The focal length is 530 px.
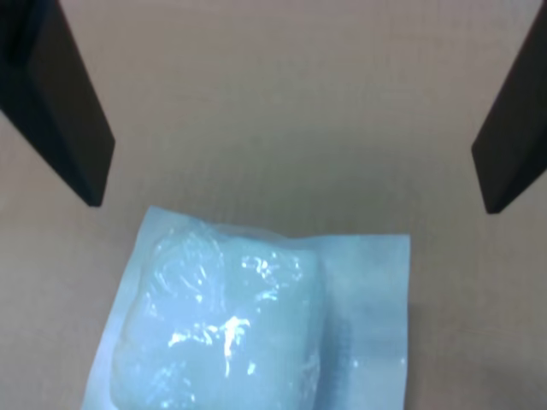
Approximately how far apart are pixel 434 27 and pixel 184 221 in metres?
0.14

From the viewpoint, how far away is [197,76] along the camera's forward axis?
0.22m

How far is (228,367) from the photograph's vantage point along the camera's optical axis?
12.3 cm

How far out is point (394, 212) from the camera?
18.1 cm

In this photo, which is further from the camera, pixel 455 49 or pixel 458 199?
pixel 455 49

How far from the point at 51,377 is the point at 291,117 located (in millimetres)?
121

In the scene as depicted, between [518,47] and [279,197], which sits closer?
[279,197]

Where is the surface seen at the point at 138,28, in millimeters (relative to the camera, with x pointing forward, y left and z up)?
(231, 59, 76)

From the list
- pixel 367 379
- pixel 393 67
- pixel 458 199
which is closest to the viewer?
pixel 367 379

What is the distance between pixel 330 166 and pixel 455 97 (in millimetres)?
58

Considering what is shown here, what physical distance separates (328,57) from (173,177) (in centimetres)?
8.2

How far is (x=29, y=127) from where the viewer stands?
0.308 ft

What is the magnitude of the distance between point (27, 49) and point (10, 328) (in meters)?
0.11

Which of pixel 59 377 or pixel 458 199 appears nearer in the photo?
pixel 59 377

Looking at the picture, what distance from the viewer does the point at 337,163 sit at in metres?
0.19

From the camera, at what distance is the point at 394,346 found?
0.15 m

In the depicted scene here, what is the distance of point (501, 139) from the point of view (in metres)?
0.11

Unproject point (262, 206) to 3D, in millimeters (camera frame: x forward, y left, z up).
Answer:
(184, 5, -1)

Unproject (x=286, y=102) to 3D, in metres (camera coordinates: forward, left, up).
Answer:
(0.207, -0.004, 0.040)

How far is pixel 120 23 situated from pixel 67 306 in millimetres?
129

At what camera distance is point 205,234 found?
137 millimetres

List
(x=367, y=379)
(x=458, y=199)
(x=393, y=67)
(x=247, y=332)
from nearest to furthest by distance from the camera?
(x=247, y=332) → (x=367, y=379) → (x=458, y=199) → (x=393, y=67)

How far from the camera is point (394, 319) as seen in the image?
6.00 inches
